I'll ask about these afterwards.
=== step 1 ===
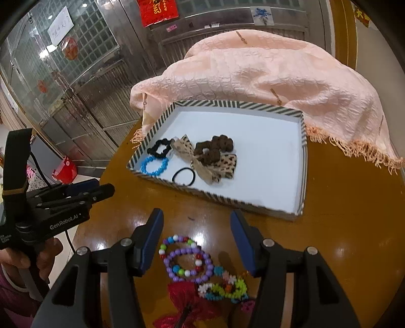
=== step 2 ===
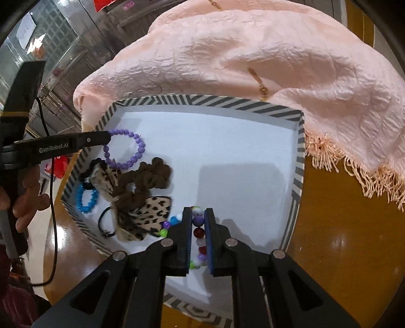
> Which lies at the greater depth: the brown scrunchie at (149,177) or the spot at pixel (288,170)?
The brown scrunchie at (149,177)
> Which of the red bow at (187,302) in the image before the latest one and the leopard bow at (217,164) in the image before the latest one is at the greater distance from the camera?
The leopard bow
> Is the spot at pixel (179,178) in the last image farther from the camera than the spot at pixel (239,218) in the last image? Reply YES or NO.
YES
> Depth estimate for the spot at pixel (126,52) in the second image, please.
19.4cm
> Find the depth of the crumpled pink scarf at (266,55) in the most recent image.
13.2cm
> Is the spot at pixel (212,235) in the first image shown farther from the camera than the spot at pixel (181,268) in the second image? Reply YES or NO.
YES
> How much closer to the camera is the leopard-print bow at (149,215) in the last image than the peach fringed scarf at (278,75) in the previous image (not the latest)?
9.1cm
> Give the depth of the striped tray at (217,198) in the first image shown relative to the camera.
22.7cm
